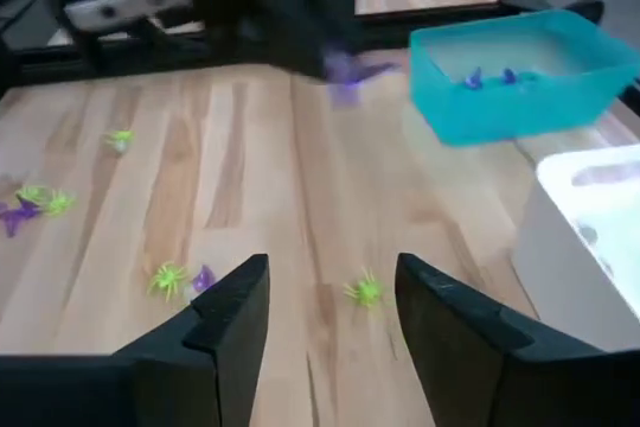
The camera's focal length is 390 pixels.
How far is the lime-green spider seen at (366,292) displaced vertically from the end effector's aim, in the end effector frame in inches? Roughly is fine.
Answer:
Down: 4 inches
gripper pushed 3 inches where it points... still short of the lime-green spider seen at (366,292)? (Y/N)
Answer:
Y
